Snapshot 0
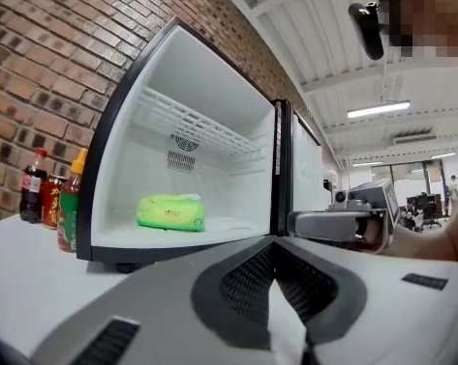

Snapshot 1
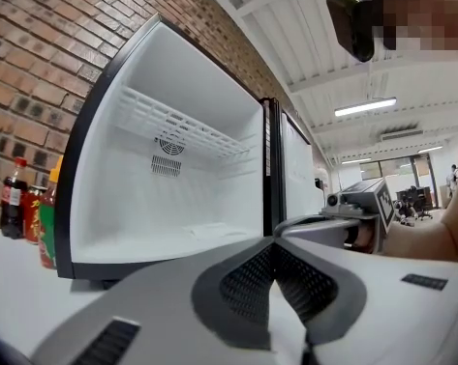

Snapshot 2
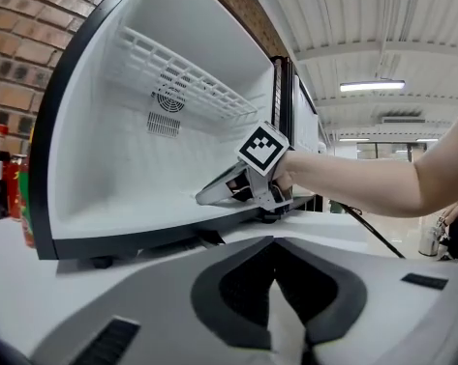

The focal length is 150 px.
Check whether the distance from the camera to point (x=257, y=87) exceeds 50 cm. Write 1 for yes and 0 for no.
0
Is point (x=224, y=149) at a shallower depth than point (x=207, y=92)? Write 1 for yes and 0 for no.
0
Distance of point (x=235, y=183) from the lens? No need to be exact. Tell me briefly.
Around 28 cm.
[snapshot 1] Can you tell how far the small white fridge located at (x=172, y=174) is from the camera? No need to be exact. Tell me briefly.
The camera is 43 cm from the small white fridge located at (x=172, y=174).
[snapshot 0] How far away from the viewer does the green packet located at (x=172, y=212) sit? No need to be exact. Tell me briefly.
Its depth is about 29 cm.
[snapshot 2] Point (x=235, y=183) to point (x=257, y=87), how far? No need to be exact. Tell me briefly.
About 25 cm, straight-line.
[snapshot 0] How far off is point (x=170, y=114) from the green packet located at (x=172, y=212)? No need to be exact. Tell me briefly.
21 cm
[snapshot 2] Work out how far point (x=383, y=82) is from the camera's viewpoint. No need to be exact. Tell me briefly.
About 113 cm from the camera.
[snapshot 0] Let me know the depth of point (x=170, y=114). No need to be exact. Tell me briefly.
Roughly 31 cm.
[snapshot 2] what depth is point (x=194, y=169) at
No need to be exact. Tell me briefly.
Somewhere near 39 cm.
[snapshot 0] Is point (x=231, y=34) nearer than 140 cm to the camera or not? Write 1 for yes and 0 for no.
1
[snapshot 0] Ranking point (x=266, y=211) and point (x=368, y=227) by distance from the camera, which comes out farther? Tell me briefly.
Point (x=266, y=211), it's more distant.
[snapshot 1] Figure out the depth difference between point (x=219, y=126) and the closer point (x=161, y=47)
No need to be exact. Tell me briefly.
27 cm more distance.
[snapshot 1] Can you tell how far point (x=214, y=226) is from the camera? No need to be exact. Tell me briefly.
Approximately 46 cm.
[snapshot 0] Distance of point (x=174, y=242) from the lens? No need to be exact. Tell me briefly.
Somewhere near 24 cm.
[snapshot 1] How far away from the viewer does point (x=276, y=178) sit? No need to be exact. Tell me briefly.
36 cm.
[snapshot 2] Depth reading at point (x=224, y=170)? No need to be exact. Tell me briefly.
Approximately 40 cm.
